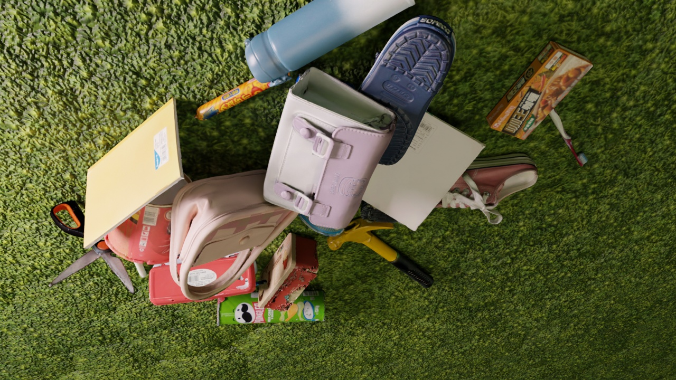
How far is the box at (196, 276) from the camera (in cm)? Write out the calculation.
Edges: (148, 287), (255, 273)
Physical size: about 21.5 cm
Apparent size = sqrt((255 - 148)^2 + (287 - 273)^2) = 108 px
Focal length: about 480 px
Distance = focal length * physical size / apparent size = 480 * 21.5 / 108 = 95.6 cm
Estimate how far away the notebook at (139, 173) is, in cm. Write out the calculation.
Edges: (172, 98), (83, 246)
Physical size: about 24.6 cm
Apparent size = sqrt((172 - 83)^2 + (246 - 98)^2) = 173 px
Distance = focal length * physical size / apparent size = 480 * 24.6 / 173 = 68.3 cm
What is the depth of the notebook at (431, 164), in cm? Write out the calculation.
Edges: (456, 128), (385, 214)
Physical size: about 18.4 cm
Apparent size = sqrt((456 - 385)^2 + (214 - 128)^2) = 112 px
Distance = focal length * physical size / apparent size = 480 * 18.4 / 112 = 78.9 cm
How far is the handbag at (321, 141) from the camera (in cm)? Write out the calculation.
Edges: (352, 88), (294, 212)
Physical size: about 19.1 cm
Apparent size = sqrt((352 - 294)^2 + (212 - 88)^2) = 137 px
Distance = focal length * physical size / apparent size = 480 * 19.1 / 137 = 66.9 cm
